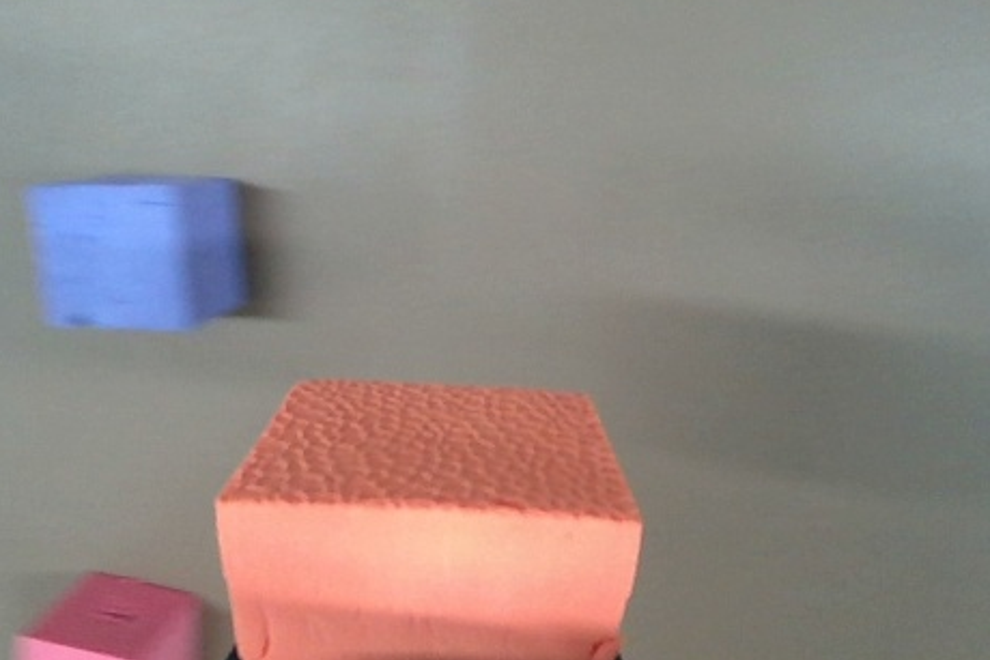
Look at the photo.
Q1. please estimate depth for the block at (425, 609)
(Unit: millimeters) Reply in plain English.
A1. The depth is 115 millimetres.

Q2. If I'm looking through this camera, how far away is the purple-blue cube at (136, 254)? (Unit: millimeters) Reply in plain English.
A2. Roughly 331 millimetres from the viewpoint.

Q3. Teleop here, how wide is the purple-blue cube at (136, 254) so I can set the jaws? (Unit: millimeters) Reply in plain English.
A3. Somewhere near 60 millimetres.

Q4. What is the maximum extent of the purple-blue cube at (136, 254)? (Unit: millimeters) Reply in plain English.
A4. close to 89 millimetres

